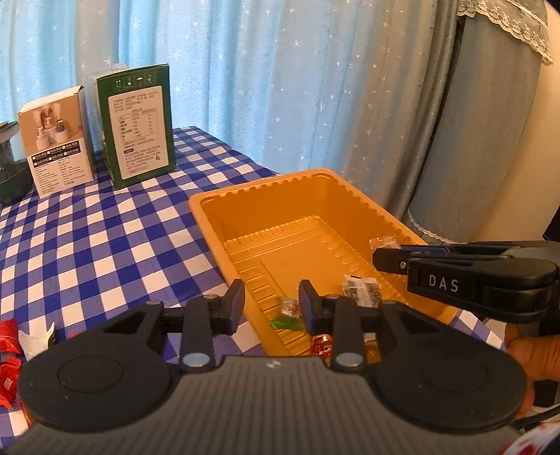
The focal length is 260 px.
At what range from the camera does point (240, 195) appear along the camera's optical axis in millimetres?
326

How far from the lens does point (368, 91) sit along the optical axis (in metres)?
0.934

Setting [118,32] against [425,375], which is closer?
[425,375]

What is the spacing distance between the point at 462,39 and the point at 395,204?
88.9cm

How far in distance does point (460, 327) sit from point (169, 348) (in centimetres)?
33.6

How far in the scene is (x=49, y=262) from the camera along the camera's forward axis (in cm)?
26.3

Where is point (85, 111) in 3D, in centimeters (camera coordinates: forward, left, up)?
(39.6, 38.2, 22.5)

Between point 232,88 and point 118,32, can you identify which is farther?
point 232,88

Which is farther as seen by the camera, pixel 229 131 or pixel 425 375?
pixel 229 131

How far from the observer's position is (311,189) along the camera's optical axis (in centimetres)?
38.2

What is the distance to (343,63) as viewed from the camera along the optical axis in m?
0.798

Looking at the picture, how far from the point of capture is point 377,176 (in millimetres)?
1142

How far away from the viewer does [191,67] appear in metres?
0.607

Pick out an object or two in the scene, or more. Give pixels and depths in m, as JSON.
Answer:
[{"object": "blue-and-white checked tablecloth", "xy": [88, 245], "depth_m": 0.300}, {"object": "orange tray", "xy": [266, 182], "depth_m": 0.344}, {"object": "green box", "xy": [138, 126], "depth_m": 0.382}, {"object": "green-wrapped sweet", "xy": [287, 317], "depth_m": 0.245}, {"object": "dark speckled packet", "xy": [362, 291], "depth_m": 0.264}, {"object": "starred blue curtain", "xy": [280, 70], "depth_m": 0.727}]

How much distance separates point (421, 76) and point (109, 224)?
3.790 ft

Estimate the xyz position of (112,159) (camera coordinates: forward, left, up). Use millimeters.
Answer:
(380, 276, 106)

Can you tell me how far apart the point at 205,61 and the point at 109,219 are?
52.4 cm

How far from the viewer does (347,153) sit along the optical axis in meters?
1.111
